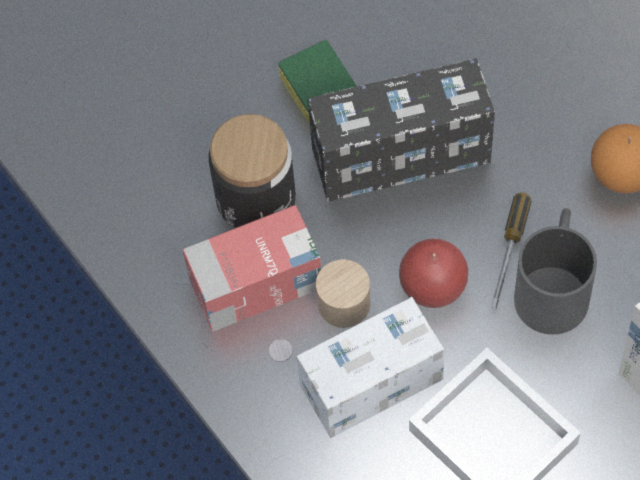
> How long would a straight line from the jar seen at (251, 169) to the coin seen at (280, 350) be?
0.18 m.
> Please compute the straight-line distance between the mug seen at (556, 273) and point (611, 361).
0.11 m.
> Any idea how far point (238, 104) is from the cylinder seen at (343, 293)?
0.27 m.
> The mug seen at (556, 273) is how far from the camera?
1.97 m.
> What's the range from the camera to the cylinder seen at (343, 293)?
1.92 m.
> Guess how far the coin seen at (280, 350) is from the lens.
1.95 m.
> I'd like the distance from the camera to point (452, 175).
2.03 m.
